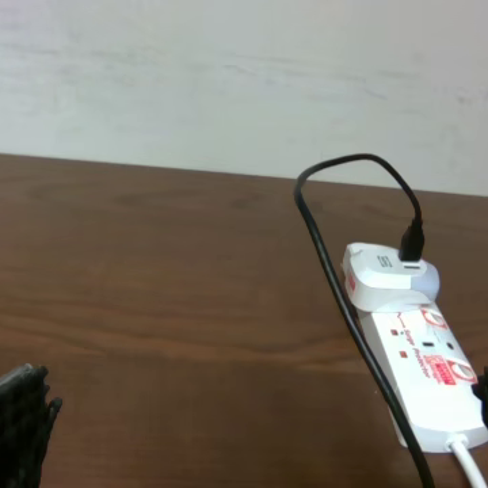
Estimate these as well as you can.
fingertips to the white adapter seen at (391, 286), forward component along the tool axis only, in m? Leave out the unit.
0.226
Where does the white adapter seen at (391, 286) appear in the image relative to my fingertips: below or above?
Above
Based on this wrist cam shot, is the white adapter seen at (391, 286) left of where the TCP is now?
No
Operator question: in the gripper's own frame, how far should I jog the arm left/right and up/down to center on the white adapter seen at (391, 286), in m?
right by 0.105; down by 0.102
